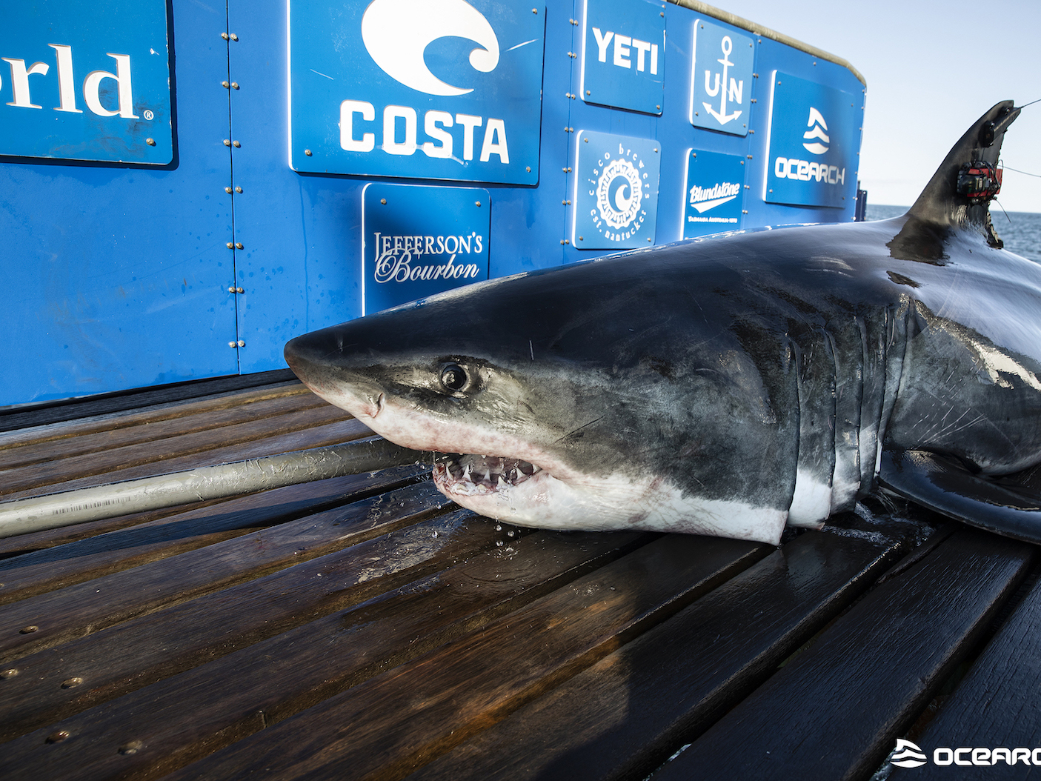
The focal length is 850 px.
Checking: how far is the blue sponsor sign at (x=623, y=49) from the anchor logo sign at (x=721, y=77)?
around 2.0 ft
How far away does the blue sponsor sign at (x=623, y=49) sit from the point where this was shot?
around 10.7 ft
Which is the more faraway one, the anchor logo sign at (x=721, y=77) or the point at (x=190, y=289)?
the anchor logo sign at (x=721, y=77)
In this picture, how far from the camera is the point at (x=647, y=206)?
around 11.5 ft
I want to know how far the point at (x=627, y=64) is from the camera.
around 10.8 ft
